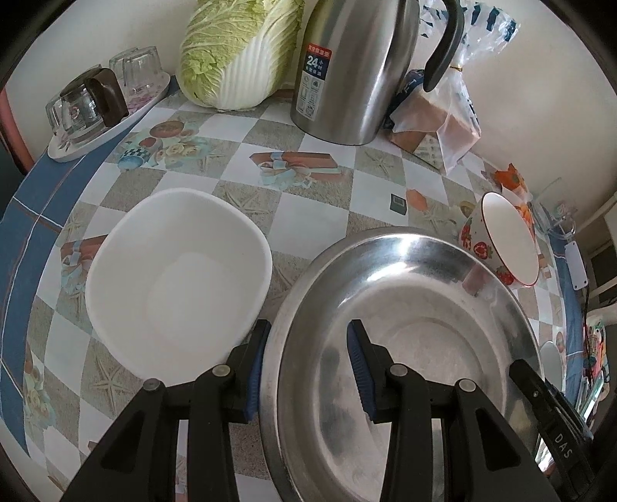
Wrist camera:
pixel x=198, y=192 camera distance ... 133 mm
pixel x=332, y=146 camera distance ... 264 mm
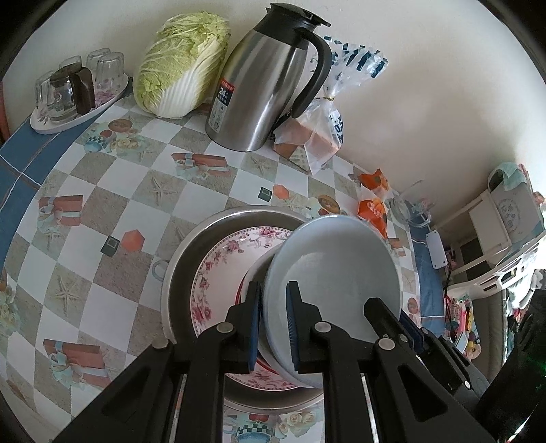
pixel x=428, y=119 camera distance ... 356 mm
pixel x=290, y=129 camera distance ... 332 mm
